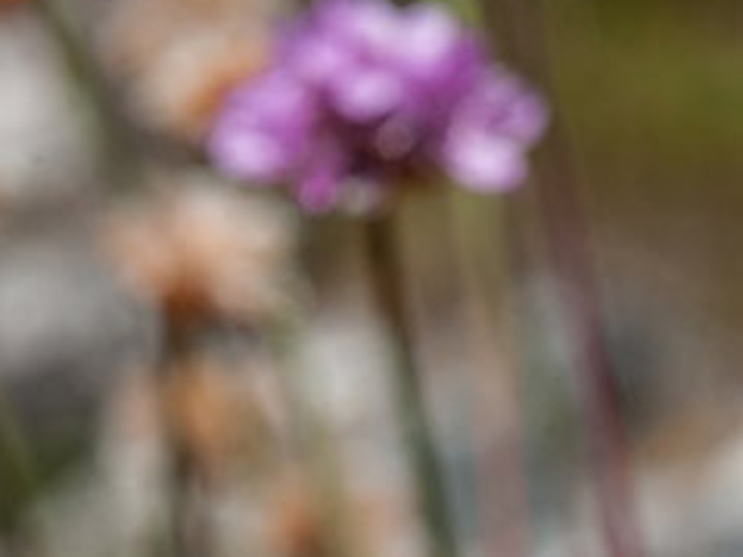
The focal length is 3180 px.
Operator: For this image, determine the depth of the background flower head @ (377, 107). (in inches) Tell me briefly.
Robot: 8.3 inches, roughly.
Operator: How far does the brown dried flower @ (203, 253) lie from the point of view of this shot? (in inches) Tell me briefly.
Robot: It's 9.9 inches away.
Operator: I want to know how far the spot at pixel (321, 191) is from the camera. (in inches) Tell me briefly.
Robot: The depth is 8.3 inches.
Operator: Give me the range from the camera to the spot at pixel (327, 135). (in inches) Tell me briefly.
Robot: About 8.4 inches.
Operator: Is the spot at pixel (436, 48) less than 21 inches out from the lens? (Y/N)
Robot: Y.
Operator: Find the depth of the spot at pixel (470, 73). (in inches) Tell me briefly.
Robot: Close to 8.5 inches.
